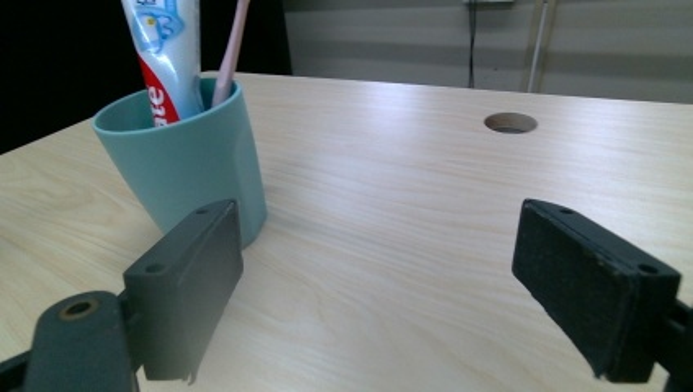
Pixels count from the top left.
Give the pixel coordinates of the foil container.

This image doesn't seem to have a foil container in it.

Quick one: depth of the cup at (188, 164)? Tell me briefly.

8.0 inches or so.

